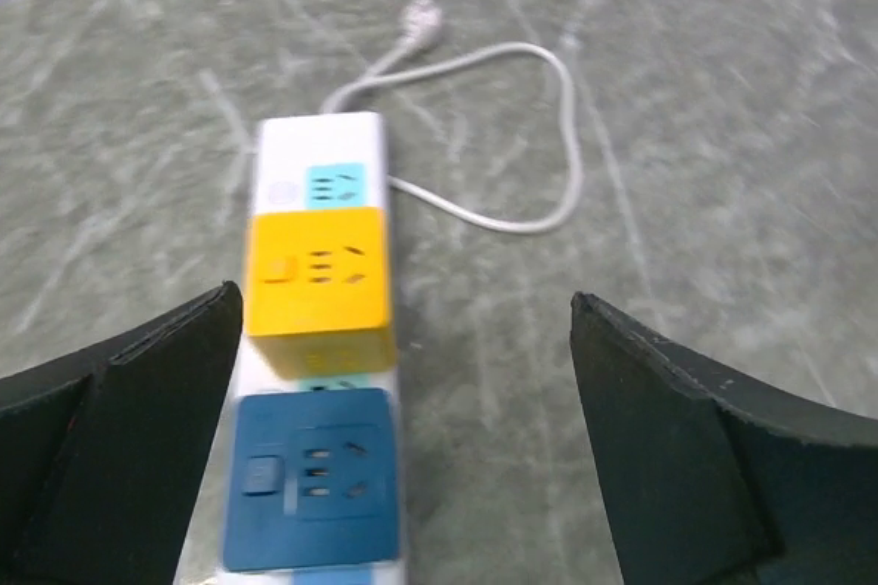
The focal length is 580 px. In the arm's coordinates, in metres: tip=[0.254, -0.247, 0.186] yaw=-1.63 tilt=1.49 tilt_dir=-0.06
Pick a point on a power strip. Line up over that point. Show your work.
Power strip: at (317, 347)
Where the gripper would land: (411, 466)
Gap right in the image ≈ -0.041 m
Gap up in the image ≈ 0.031 m
Image right, in the arm's axes = (cos(yaw), sin(yaw)) = (cos(-1.63), sin(-1.63)) = (-0.059, -0.998)
Image up, in the arm's axes = (-sin(yaw), cos(yaw)) = (0.998, -0.059)
Move = gap right · image right + gap up · image up = -0.041 · (-0.059, -0.998) + 0.031 · (0.998, -0.059) = (0.033, 0.039) m
New position = tip + move = (0.254, -0.247) + (0.033, 0.039) = (0.287, -0.208) m
Distance to move = √(0.033² + 0.039²) = 0.051 m
Lined up to begin with (within 0.02 m)? 0.051 ≥ 0.02, so no
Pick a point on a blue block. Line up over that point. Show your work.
Blue block: at (314, 507)
Where the gripper would land: (411, 466)
Gap right in the image ≈ -0.031 m
Gap up in the image ≈ -0.035 m
Image right, in the arm's axes = (cos(yaw), sin(yaw)) = (cos(-1.63), sin(-1.63)) = (-0.059, -0.998)
Image up, in the arm's axes = (-sin(yaw), cos(yaw)) = (0.998, -0.059)
Move = gap right · image right + gap up · image up = -0.031 · (-0.059, -0.998) + (-0.035) · (0.998, -0.059) = (-0.033, 0.033) m
New position = tip + move = (0.254, -0.247) + (-0.033, 0.033) = (0.221, -0.214) m
Distance to move = √((-0.033)² + 0.033²) = 0.047 m
Lined up to begin with (within 0.02 m)? 0.047 ≥ 0.02, so no
